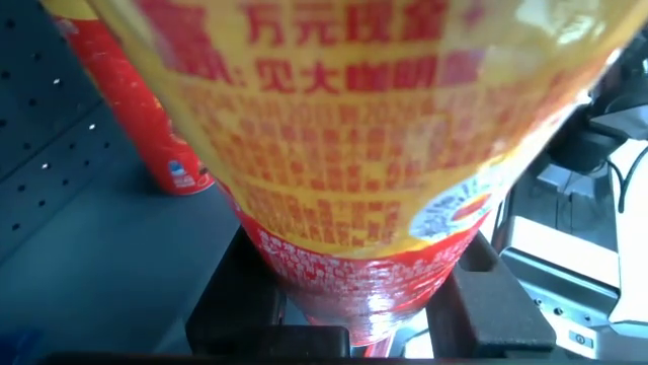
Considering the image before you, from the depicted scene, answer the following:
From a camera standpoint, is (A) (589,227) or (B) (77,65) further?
(A) (589,227)

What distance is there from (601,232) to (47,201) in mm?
562

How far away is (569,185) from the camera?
1.360 ft

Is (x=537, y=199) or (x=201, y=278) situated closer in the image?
(x=201, y=278)

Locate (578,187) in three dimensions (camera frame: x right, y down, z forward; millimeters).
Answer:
(319, 1, 414)

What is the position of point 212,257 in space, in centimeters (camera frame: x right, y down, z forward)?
(-9.5, 6.0, 28.0)

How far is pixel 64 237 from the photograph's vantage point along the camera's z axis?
277 mm

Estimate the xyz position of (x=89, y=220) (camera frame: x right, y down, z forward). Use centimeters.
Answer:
(-20.6, 3.0, 28.9)

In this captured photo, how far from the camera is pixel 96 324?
24.6 centimetres

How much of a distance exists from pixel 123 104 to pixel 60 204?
11.8cm

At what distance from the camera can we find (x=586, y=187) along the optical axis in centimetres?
41.5

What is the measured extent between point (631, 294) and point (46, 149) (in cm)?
56.1

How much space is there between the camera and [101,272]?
268 mm

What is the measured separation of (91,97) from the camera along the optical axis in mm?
283

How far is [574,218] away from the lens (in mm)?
388

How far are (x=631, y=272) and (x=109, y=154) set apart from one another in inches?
21.52

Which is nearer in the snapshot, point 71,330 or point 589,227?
point 71,330

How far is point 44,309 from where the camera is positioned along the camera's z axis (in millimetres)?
246

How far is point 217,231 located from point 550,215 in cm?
37.4

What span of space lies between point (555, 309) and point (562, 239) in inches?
3.01

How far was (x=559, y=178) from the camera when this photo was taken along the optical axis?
421 millimetres
